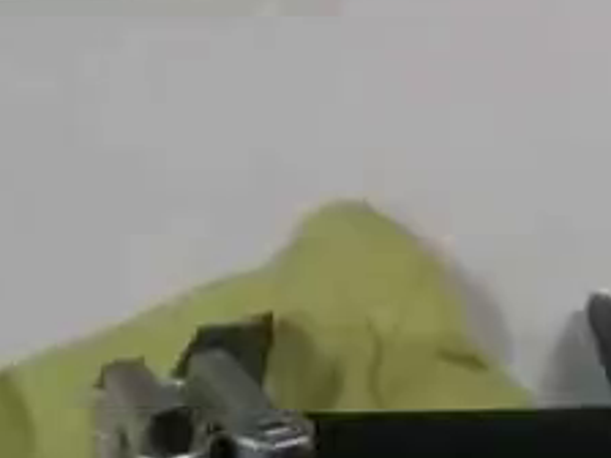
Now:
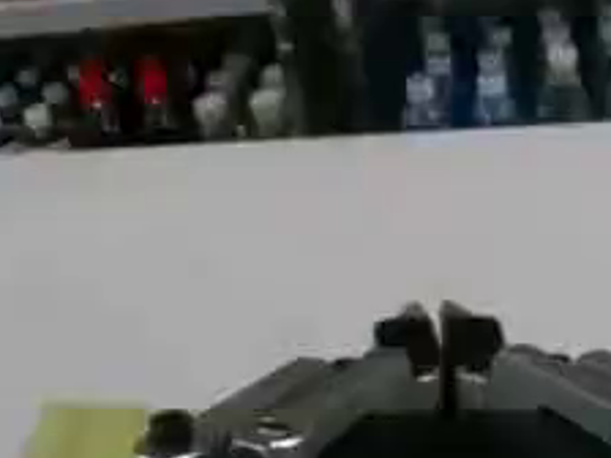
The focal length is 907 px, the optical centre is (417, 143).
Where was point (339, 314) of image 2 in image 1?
[329, 203]
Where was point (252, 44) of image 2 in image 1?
out of view
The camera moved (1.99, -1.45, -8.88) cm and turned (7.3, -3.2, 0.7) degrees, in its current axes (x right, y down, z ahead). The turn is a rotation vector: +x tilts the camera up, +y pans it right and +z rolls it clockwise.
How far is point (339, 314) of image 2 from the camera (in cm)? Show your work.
In image 1: (329, 203)
Lens distortion: small
With the camera's turn undone = (329, 203) rotated by (-7.3, 3.2, -0.7) degrees = (380, 321)
Disparity in x = 380 - 339 = 41 px
Pixels from centre = 380 - 417 = -37 px
Depth = (focal length * move right - pixels from centre * move ahead) / disparity = (907 * 1.99 - (-37) * (-8.88)) / 41 = (1804.93 - 328.56) / 41 = 1476.37 / 41 = 36.0 cm
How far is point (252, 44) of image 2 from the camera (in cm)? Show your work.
In image 1: out of view, so can't triangulate
Depth: about 119.8 cm
